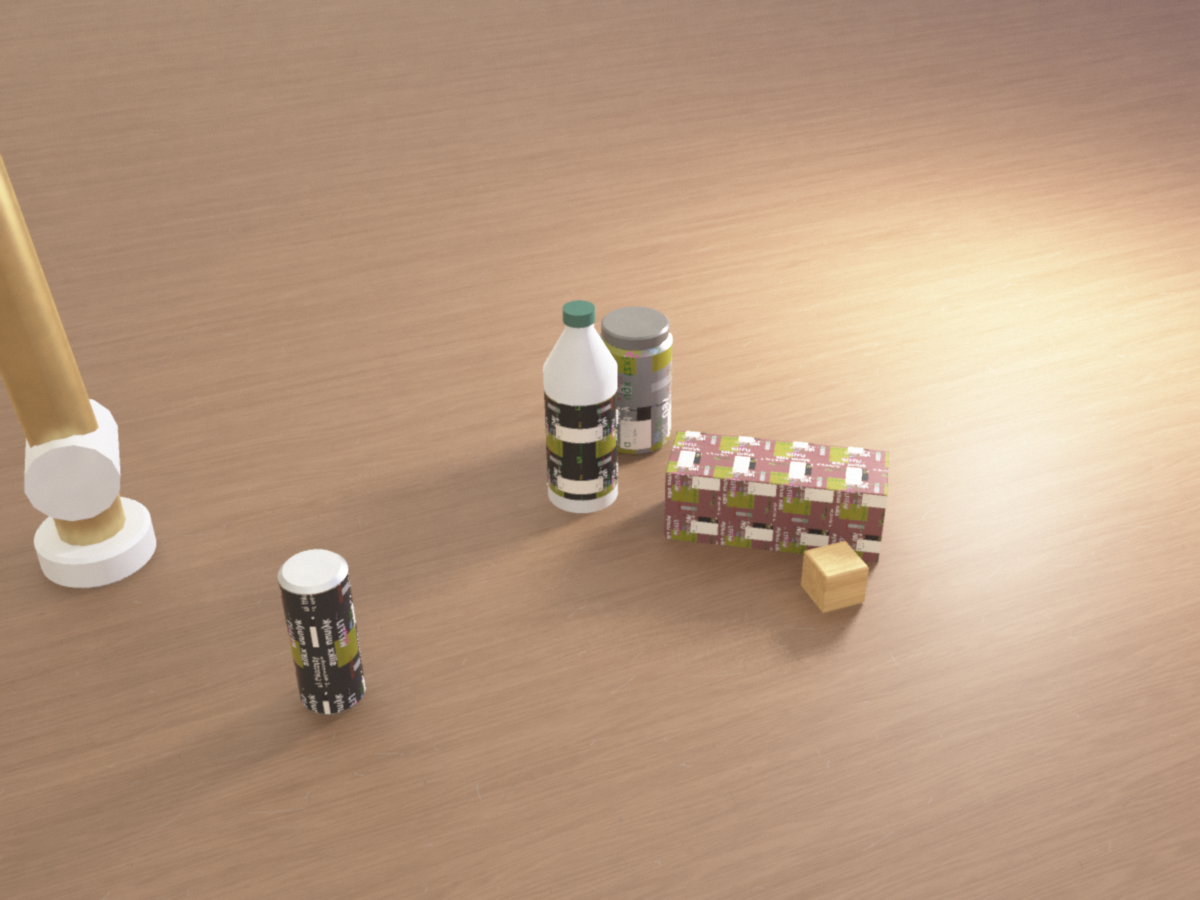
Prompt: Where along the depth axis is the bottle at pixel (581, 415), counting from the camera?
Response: Around 1.23m.

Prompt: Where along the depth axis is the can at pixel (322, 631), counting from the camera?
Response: Around 1.01m.

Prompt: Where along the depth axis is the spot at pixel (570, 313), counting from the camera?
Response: Around 1.20m.

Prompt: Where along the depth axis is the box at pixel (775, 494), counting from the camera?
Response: Around 1.20m.

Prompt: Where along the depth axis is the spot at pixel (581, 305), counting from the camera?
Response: Around 1.21m.

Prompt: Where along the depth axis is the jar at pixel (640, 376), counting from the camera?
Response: Around 1.31m.

